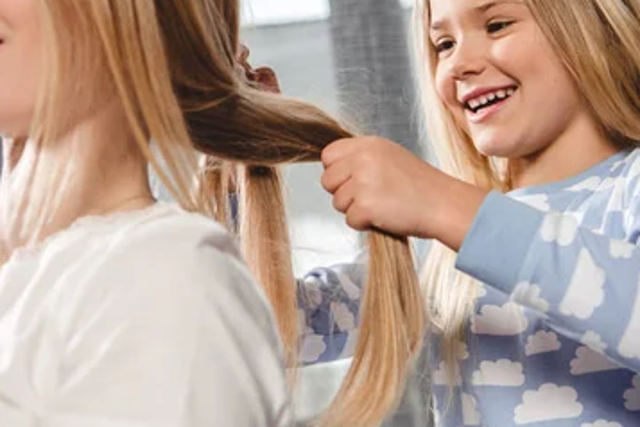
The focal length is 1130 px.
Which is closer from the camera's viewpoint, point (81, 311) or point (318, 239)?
point (81, 311)

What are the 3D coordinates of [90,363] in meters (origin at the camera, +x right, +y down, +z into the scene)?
(-0.11, 0.07, 0.53)

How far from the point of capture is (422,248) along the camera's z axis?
1.44 metres

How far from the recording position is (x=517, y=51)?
1111 mm

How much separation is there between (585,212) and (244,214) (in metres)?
0.38

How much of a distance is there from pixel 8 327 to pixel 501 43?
67cm

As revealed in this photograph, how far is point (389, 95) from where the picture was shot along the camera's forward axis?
150 cm

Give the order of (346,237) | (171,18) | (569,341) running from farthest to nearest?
(346,237) > (569,341) > (171,18)

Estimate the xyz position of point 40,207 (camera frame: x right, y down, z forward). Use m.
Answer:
(-0.17, 0.00, 0.68)

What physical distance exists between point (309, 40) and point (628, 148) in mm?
527

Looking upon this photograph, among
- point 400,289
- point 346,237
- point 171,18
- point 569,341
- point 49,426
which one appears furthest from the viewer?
point 346,237

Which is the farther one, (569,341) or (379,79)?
(379,79)

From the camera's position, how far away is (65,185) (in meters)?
0.67

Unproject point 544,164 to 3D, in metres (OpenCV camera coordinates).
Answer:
(0.23, -0.05, 1.18)

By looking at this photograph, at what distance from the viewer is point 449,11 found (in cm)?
117

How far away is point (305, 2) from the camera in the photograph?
60.7 inches

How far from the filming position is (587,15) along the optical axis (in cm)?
113

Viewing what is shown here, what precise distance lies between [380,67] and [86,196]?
888 mm

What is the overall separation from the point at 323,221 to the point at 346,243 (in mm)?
48

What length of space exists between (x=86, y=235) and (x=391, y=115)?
91 centimetres

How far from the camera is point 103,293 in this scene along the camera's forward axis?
55cm

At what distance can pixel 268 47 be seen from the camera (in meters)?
1.53

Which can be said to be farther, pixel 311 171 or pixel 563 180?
pixel 311 171
